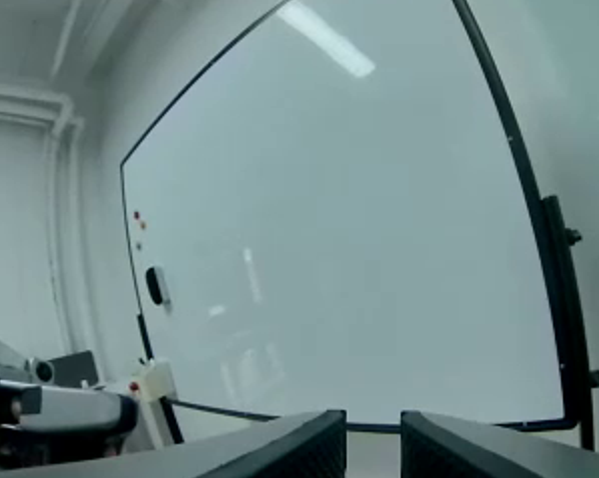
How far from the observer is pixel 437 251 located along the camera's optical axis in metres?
0.397

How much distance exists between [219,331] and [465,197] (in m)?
0.635

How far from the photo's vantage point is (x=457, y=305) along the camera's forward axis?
0.379m

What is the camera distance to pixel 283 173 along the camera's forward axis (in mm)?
586

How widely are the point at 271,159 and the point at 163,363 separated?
776mm

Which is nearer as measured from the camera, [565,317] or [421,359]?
[565,317]

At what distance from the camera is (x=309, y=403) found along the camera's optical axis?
0.566 metres

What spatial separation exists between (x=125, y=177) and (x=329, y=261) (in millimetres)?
965

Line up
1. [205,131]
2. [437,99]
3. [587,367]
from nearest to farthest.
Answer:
[587,367]
[437,99]
[205,131]

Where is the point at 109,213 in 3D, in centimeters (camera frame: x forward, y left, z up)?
(224.8, 145.3, 20.5)

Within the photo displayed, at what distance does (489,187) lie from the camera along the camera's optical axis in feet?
1.135

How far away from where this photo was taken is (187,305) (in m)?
0.838

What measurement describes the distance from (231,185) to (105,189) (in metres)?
2.190

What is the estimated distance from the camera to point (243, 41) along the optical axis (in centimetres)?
67.1

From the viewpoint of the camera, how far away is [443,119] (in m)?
0.384

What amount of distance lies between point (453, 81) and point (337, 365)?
50.6 centimetres

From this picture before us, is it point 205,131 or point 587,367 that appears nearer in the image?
point 587,367

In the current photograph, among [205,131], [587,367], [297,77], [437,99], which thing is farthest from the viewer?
[205,131]

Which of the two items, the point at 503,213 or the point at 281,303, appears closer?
the point at 503,213

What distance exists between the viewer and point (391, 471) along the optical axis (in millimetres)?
849

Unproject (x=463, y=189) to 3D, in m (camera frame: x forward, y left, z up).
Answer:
(0.370, -0.220, 0.072)

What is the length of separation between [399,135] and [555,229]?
0.262 meters

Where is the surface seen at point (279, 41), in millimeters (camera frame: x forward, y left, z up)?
(594, 58, 415)
